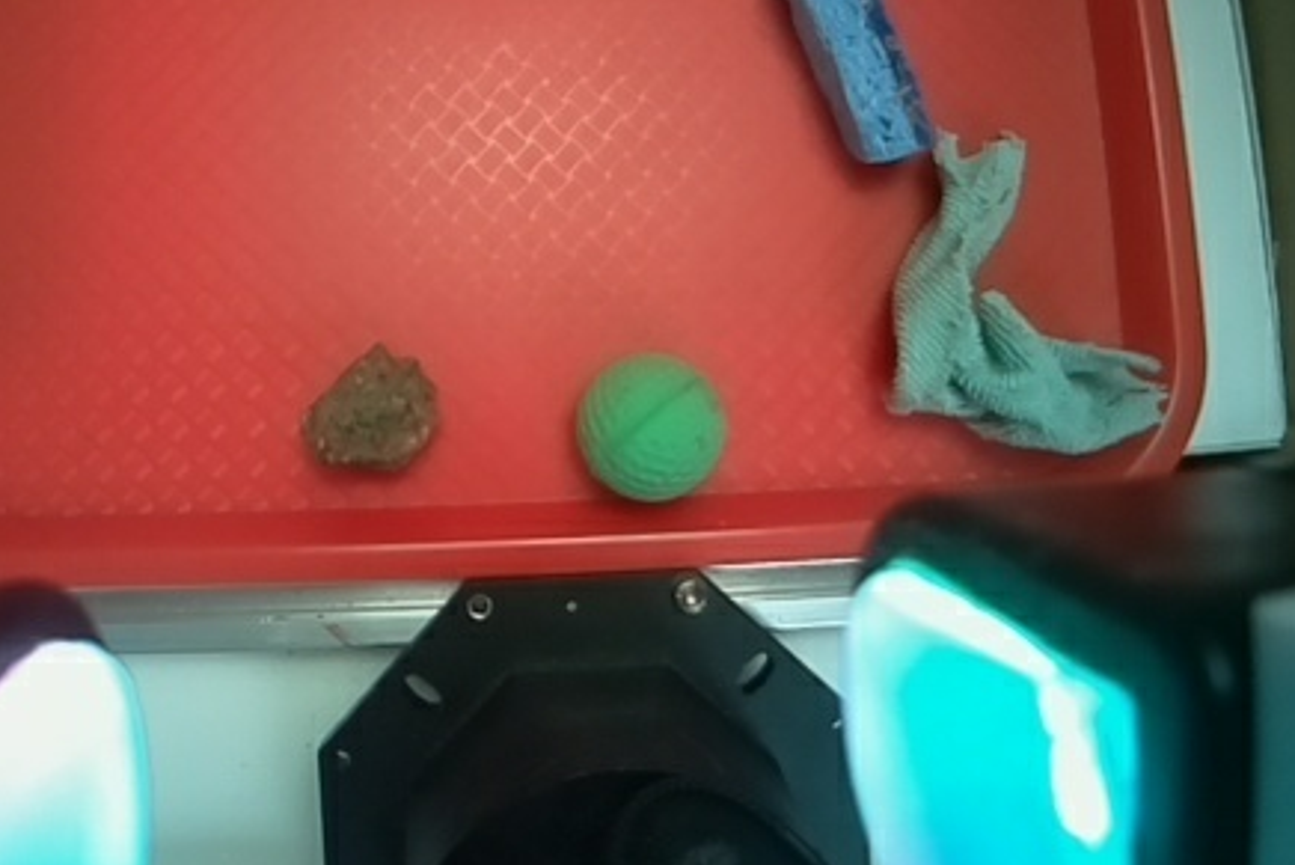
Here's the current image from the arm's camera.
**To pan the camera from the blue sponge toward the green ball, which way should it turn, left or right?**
left

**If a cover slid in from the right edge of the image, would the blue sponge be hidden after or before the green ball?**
before

